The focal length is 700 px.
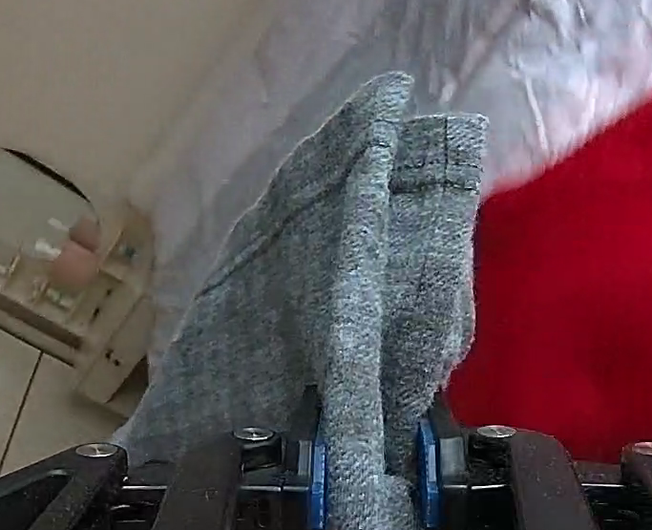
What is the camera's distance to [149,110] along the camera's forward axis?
195.3 cm

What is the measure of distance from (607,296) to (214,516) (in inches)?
11.18

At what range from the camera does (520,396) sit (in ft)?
1.10

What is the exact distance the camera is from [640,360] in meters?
0.29

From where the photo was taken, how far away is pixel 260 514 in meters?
0.09

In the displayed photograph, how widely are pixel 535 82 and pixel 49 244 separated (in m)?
1.93

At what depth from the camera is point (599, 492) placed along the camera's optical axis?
0.08m

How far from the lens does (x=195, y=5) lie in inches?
67.96

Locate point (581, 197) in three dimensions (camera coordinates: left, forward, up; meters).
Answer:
(-0.139, 0.369, 0.036)

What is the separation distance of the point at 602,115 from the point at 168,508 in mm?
783

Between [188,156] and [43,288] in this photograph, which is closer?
[188,156]

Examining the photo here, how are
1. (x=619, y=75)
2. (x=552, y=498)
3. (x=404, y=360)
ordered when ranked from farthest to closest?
(x=619, y=75), (x=404, y=360), (x=552, y=498)

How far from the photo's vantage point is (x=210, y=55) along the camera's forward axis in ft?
5.97

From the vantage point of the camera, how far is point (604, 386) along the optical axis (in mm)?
303

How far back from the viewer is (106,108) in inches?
76.84

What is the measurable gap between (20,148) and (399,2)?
1.40m

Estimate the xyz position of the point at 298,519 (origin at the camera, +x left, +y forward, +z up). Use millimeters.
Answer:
(4, 96, -36)

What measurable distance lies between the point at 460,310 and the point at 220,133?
148.3cm

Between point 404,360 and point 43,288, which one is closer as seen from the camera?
point 404,360

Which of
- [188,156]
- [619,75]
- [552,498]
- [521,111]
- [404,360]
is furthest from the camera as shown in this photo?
[188,156]

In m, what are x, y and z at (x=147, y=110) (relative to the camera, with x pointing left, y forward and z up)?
(0.514, 1.953, 0.435)

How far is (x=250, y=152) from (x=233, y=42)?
1.645 ft
